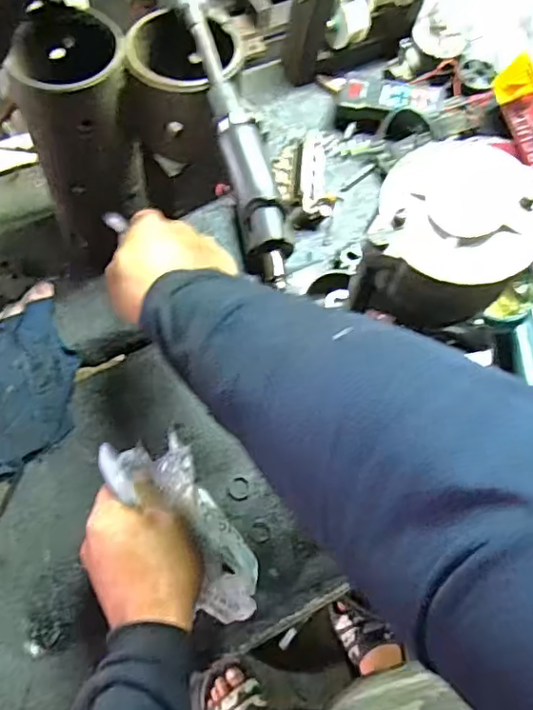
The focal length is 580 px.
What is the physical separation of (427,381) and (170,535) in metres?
0.261

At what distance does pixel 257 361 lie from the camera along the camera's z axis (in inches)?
10.87

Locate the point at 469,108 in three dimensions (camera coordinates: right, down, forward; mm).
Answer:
(239, -291, 681)

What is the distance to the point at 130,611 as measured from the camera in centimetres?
37.9

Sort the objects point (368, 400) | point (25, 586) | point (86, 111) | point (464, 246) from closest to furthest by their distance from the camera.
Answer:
point (368, 400) → point (464, 246) → point (86, 111) → point (25, 586)

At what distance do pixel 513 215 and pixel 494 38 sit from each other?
590 mm

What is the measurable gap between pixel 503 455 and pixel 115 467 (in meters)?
0.319

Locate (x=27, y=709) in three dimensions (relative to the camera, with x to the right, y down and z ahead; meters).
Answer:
(-0.185, 0.274, 0.458)

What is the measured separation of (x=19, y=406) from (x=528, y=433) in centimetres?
46.6

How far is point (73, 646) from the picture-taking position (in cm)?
48.7

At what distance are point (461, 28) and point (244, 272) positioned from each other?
449mm

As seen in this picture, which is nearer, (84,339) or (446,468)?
(446,468)

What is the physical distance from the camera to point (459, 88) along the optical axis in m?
0.705

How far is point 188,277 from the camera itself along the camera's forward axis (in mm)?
373

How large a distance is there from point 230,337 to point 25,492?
0.315 meters

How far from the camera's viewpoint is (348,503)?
221mm

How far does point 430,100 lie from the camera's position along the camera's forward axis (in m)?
0.676

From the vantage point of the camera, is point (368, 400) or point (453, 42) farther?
point (453, 42)

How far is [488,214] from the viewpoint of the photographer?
10.85 inches

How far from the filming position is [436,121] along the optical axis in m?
0.667

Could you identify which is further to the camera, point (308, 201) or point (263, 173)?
point (308, 201)

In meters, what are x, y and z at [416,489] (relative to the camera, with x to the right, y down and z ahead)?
(0.049, 0.044, 0.195)

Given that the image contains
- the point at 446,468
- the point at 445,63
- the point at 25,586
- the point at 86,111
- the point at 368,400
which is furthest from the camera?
the point at 445,63
